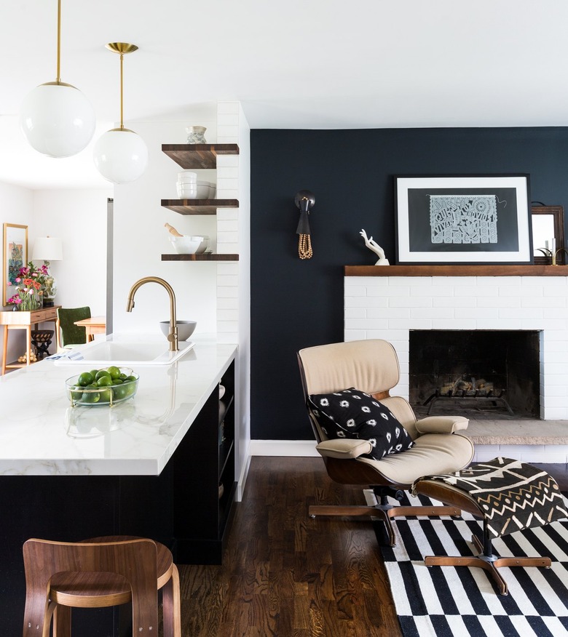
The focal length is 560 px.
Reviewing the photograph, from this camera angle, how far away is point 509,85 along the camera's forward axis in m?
3.17

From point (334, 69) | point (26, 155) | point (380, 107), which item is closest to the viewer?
point (334, 69)

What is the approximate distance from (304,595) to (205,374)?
1.02m

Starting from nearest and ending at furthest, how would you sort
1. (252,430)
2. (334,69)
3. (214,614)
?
(214,614), (334,69), (252,430)

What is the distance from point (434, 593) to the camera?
2.34 meters

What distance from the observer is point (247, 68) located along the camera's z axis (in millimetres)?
2867

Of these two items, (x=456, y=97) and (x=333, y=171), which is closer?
(x=456, y=97)

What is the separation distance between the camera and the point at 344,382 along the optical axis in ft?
10.7

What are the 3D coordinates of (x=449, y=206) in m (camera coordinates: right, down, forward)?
(1.20, -0.82, 4.06)

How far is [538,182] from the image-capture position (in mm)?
4074

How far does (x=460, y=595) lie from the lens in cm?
232

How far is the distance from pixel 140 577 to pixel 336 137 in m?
3.54

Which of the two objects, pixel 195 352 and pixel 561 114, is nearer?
pixel 195 352

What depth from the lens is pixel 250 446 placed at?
4.17 metres

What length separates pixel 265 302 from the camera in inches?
164

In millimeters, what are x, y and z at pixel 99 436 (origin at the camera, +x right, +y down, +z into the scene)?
(-489, 313, 1480)

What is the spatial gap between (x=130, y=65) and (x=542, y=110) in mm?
2607

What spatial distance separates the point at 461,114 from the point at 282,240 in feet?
4.87

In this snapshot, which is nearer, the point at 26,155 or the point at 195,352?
the point at 195,352

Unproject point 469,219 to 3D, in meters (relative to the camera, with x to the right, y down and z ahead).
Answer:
(1.34, -0.72, 4.05)

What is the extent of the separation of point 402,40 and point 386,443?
193cm

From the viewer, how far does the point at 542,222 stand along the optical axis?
4.07 m

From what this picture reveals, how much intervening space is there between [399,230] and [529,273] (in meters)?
0.95
